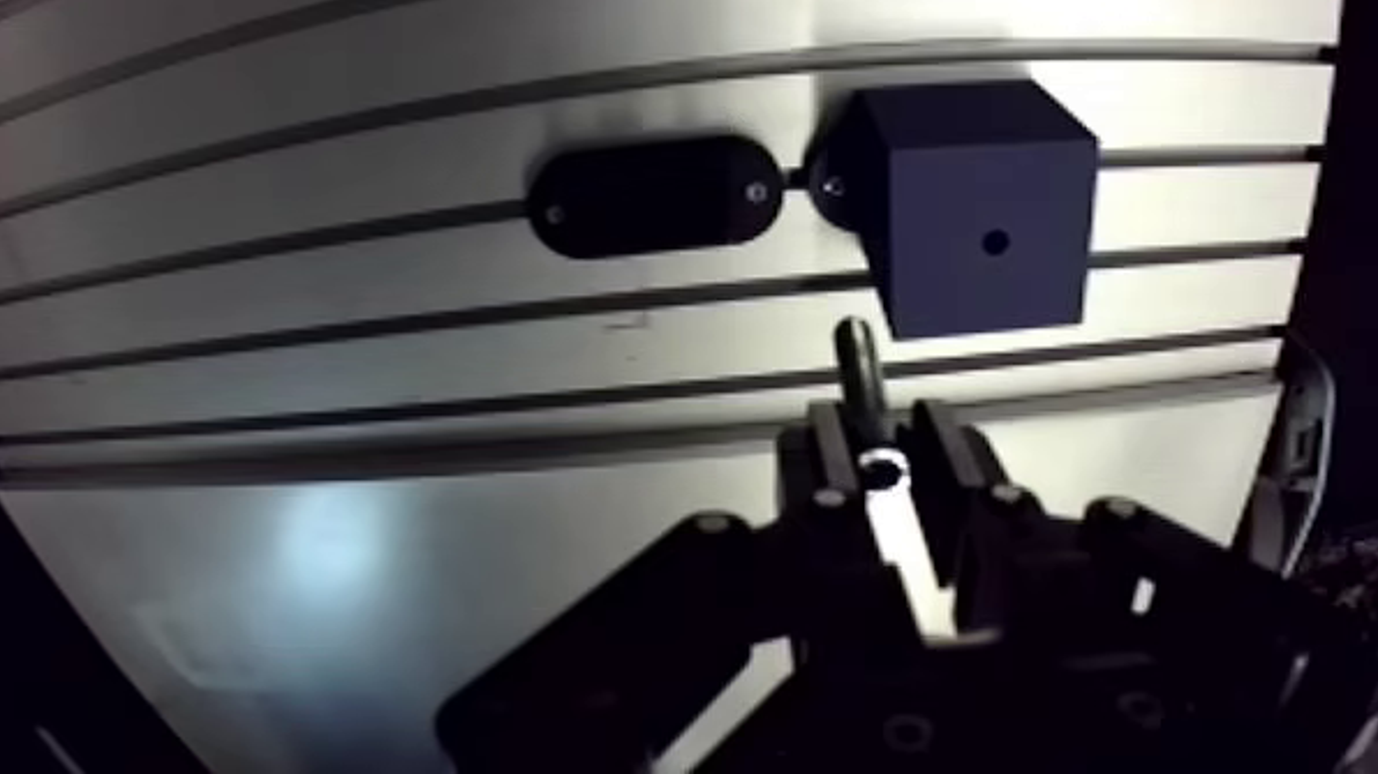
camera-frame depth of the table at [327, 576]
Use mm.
476mm

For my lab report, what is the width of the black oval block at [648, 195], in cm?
4.5cm

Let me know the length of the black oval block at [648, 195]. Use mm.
106mm

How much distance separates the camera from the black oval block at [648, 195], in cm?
34.5cm

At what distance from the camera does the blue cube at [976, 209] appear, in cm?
29.0cm

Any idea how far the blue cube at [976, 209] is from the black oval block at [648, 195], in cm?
12.8cm

